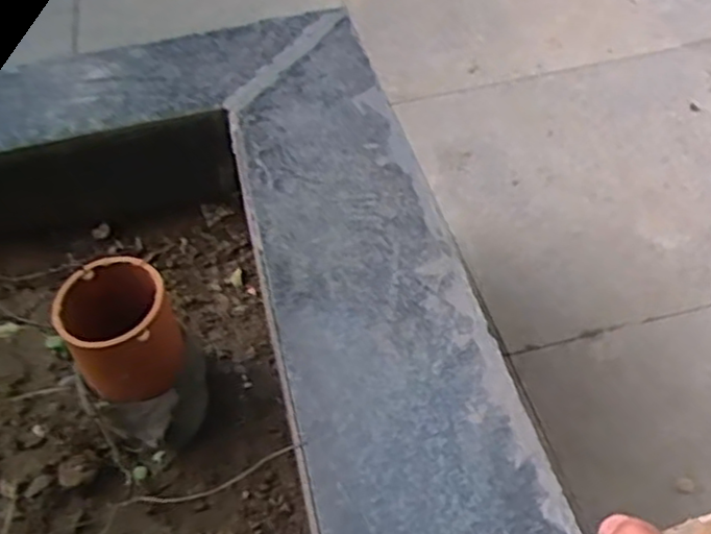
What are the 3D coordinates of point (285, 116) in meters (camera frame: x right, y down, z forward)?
(-0.068, -0.146, 0.719)

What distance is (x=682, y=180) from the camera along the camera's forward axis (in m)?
1.18

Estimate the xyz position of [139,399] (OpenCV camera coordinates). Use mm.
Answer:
(-170, 104, 581)

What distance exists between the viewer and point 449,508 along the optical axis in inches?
17.78

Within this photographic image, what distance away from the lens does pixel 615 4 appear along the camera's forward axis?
1.53 metres

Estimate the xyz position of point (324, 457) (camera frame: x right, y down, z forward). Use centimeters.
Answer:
(-2.0, 12.3, 47.7)

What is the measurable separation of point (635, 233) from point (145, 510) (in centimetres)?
84.6

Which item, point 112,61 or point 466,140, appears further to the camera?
point 466,140

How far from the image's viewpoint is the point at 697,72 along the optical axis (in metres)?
1.34

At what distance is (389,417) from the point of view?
0.49 meters

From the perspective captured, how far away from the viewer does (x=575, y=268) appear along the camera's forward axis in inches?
43.08

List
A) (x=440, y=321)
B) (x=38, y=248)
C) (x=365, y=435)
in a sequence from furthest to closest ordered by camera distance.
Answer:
1. (x=38, y=248)
2. (x=440, y=321)
3. (x=365, y=435)

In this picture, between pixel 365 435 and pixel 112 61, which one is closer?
pixel 365 435

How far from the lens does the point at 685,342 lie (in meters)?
0.98

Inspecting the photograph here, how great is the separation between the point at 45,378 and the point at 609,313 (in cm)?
73.1

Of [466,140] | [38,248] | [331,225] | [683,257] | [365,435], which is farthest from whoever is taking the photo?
[466,140]

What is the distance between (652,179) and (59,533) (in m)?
1.01

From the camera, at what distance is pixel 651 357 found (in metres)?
0.98

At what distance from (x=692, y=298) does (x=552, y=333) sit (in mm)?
207

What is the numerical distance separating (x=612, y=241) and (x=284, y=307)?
2.364 ft

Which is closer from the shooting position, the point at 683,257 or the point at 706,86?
the point at 683,257

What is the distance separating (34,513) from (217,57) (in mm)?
485

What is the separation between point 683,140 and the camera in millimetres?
1241
